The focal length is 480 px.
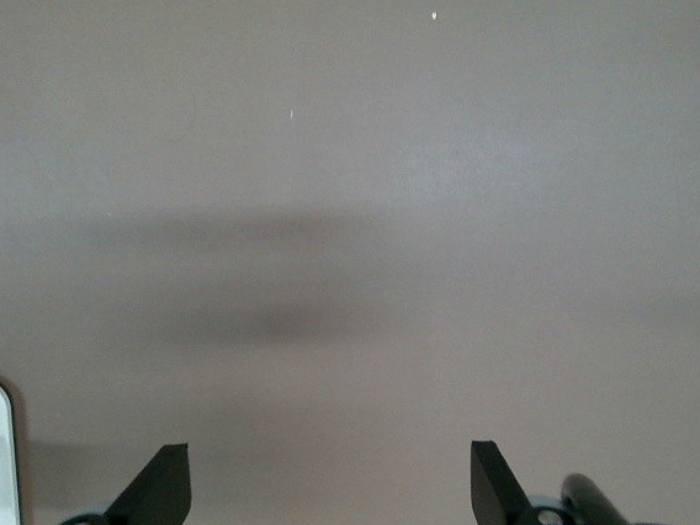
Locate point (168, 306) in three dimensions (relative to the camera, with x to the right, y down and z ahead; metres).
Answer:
(-0.184, 0.045, 0.484)

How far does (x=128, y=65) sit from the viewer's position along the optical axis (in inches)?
17.79

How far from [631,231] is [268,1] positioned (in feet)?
1.318

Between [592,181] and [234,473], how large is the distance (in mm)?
471

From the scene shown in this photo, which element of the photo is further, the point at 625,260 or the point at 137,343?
the point at 137,343

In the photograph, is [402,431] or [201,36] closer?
[201,36]

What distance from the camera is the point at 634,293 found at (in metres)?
0.459

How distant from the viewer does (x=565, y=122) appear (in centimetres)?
43.9

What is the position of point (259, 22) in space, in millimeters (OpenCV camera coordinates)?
(-82, -218, 440)

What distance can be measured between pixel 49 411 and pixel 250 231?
0.968ft

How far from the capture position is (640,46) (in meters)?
0.426

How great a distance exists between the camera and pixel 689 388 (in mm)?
470

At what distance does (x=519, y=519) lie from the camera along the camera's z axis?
10.4 centimetres

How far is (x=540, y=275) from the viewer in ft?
1.514

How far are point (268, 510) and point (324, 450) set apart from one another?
9.7cm

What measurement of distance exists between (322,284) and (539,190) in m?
0.227

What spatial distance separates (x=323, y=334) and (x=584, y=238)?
10.72 inches

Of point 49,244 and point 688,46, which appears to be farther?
point 49,244

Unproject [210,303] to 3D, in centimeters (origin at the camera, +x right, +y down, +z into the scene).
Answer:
(-14.1, 4.2, 48.2)

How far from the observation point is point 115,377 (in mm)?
498

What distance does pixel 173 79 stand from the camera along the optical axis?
0.452 metres
